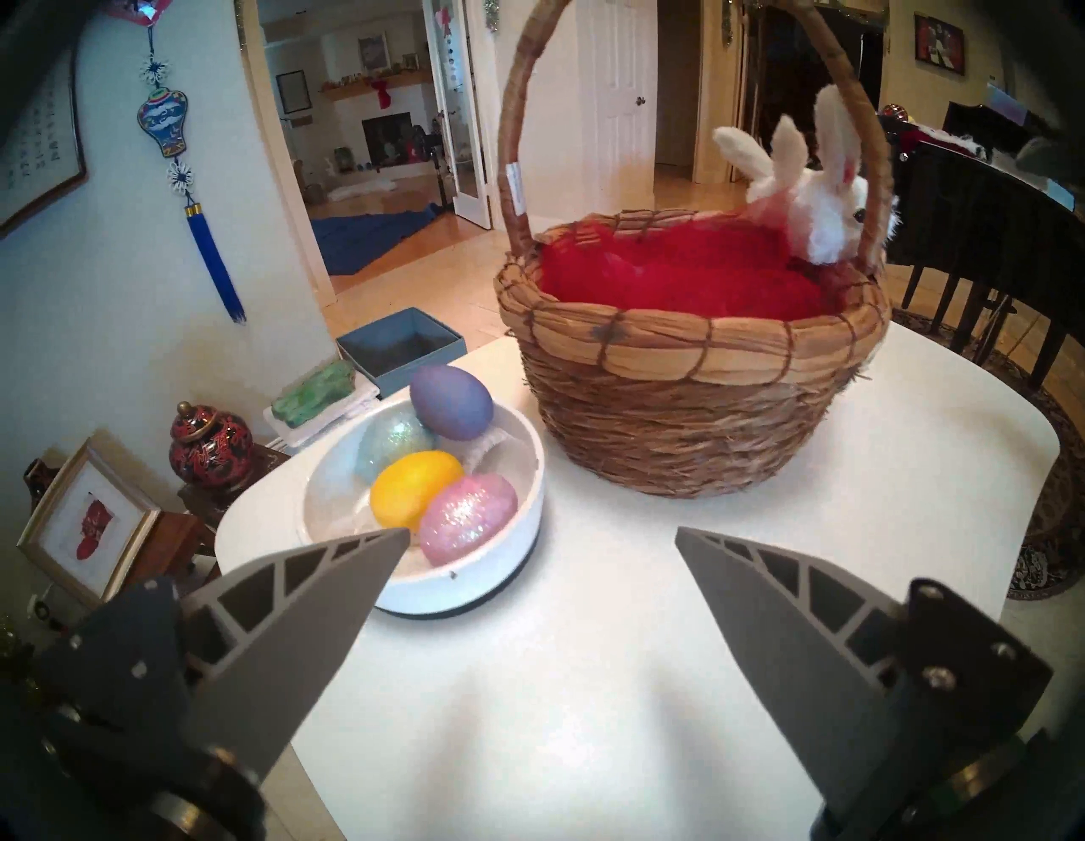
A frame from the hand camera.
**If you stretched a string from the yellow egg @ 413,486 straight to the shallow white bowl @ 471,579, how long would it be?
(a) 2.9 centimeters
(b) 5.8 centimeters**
(b) 5.8 centimeters

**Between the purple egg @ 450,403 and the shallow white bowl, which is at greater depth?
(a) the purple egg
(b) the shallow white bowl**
(a) the purple egg

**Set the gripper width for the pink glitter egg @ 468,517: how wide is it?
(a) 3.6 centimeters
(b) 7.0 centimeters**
(a) 3.6 centimeters

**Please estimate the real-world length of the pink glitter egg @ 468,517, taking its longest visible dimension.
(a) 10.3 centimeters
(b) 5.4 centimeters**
(b) 5.4 centimeters

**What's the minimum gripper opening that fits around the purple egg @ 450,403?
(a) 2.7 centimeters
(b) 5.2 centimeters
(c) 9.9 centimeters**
(b) 5.2 centimeters

